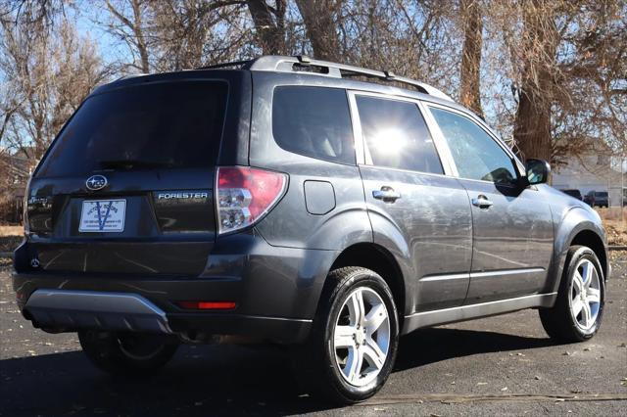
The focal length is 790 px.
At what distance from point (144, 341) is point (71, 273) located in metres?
1.22

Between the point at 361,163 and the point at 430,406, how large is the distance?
1507 millimetres

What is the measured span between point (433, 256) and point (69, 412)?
7.99 feet

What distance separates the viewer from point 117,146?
4551 mm

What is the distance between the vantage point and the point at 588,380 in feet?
17.5

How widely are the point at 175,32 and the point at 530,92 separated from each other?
303 inches

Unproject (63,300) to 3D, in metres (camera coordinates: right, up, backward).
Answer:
(-1.38, -0.51, -4.36)

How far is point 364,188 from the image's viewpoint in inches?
186

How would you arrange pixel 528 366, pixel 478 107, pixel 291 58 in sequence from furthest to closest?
pixel 478 107, pixel 528 366, pixel 291 58

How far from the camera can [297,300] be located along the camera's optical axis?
421cm

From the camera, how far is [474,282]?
219 inches

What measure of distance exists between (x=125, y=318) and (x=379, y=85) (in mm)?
2336

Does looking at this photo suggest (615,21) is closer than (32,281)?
No

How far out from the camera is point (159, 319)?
4.06 metres

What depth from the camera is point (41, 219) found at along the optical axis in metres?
4.68

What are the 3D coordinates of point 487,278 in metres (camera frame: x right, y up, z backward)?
(1.25, -0.51, -5.70)

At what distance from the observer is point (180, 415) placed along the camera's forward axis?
14.6 feet

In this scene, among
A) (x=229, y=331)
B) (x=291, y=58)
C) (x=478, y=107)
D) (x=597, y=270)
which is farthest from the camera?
(x=478, y=107)

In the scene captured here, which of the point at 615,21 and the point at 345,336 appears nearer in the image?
the point at 345,336

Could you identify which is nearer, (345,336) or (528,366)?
(345,336)

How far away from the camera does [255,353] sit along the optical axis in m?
6.38

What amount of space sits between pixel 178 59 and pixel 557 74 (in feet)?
27.9

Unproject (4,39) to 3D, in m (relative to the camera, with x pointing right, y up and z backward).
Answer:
(-10.86, 5.94, -27.72)
